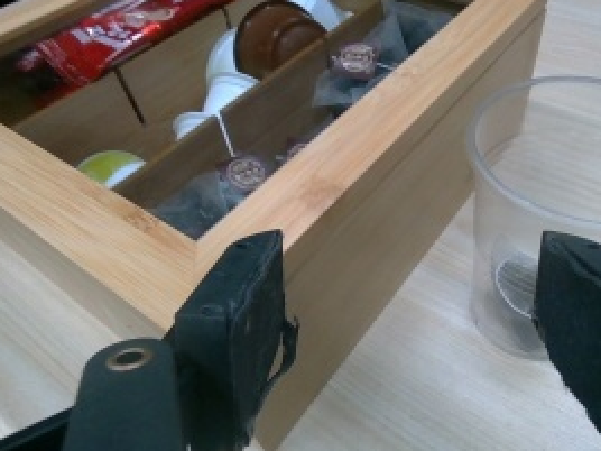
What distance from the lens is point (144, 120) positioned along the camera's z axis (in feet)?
0.86

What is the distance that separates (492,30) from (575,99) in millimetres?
57

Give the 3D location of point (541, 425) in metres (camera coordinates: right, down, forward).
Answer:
(0.091, 0.075, 0.172)

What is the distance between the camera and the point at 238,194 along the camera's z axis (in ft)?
0.66

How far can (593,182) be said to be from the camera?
0.17 m

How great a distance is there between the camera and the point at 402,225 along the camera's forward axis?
19.5cm

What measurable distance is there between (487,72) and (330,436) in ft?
0.53

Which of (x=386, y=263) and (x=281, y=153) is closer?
(x=386, y=263)

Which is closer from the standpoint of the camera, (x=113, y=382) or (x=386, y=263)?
(x=113, y=382)

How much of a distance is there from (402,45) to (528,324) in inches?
5.63

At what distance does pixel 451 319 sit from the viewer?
8.18 inches

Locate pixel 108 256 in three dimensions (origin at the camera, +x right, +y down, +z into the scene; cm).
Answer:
(-5.2, 0.9, 14.3)

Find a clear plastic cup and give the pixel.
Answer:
[586,205]

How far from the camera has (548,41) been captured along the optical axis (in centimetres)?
34.4

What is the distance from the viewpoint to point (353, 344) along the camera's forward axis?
204 mm

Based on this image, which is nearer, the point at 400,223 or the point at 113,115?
the point at 400,223

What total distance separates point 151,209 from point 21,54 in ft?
0.43

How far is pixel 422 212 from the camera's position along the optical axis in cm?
20.8
